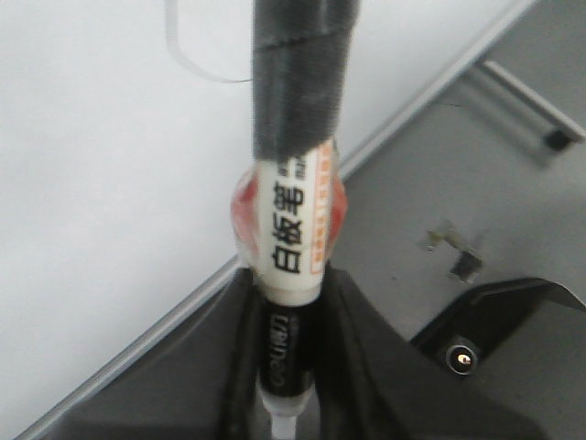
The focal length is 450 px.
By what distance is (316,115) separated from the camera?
80 mm

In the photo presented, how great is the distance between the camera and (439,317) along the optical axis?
100.5 cm

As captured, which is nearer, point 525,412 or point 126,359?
point 126,359

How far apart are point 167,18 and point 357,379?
27.9cm

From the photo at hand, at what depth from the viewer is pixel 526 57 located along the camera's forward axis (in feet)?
4.100

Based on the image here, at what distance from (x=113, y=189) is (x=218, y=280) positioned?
0.135m

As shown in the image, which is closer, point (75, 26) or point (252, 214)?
point (252, 214)

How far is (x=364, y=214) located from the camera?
111.4cm

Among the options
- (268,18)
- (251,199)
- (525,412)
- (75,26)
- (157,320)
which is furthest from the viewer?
(525,412)

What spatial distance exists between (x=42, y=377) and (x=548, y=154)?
1.152 metres

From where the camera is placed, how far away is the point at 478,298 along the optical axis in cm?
92.6

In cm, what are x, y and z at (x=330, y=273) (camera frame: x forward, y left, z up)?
(11.2, -0.9, -1.9)

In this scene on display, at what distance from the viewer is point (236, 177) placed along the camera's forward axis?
37.2 cm

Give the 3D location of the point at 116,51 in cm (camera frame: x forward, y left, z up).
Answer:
(28.5, 11.1, 9.3)

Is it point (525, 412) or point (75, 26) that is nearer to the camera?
point (75, 26)

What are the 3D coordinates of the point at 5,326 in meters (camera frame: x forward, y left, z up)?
(0.334, 0.212, -0.094)

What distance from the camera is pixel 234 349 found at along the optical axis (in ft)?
0.255

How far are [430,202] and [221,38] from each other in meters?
0.892

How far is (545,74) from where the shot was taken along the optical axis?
1.227 meters

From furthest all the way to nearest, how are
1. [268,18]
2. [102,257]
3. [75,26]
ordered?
[102,257]
[75,26]
[268,18]

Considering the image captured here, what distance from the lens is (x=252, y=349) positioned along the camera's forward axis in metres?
0.091

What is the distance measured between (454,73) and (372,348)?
414mm

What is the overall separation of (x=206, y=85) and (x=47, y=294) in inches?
7.69
